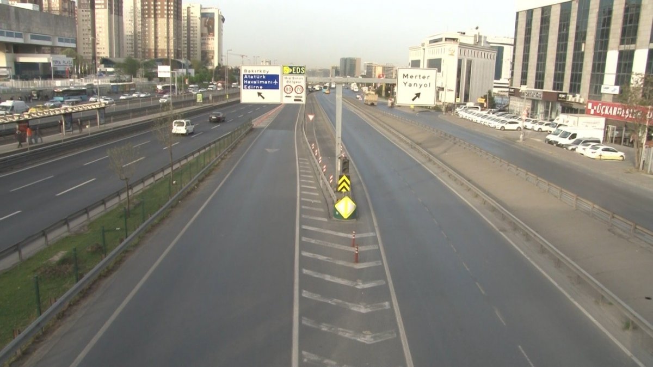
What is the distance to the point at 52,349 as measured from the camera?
37.0ft

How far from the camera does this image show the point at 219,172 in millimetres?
34125

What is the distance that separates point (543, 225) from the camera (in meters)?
22.5

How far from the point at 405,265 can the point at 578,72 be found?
2422 inches

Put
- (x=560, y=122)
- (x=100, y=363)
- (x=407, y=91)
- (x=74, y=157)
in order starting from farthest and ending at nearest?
1. (x=560, y=122)
2. (x=74, y=157)
3. (x=407, y=91)
4. (x=100, y=363)

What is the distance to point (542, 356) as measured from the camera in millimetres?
11383

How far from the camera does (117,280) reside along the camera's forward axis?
50.4ft

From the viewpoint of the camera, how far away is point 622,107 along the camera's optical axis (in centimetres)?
4575

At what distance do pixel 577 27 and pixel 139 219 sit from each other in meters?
65.1

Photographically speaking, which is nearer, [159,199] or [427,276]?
[427,276]

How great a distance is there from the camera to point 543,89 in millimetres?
77625

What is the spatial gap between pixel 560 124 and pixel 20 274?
5620 cm

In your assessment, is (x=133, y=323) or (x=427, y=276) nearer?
(x=133, y=323)

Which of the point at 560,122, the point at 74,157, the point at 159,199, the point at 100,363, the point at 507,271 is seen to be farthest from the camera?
the point at 560,122

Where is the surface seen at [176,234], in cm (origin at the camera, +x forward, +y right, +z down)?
(2017, -545, 185)

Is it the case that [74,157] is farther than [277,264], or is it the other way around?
[74,157]

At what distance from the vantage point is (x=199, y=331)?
12.0 metres

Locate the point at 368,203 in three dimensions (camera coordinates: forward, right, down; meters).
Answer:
(26.50, 1.99, 0.95)

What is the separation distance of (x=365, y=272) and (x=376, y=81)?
46.5 feet

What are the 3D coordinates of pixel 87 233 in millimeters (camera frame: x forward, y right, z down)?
(19797, -8508, 1795)

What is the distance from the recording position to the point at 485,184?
31750mm

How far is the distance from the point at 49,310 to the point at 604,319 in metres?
12.9

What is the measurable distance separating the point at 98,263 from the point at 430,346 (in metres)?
9.53
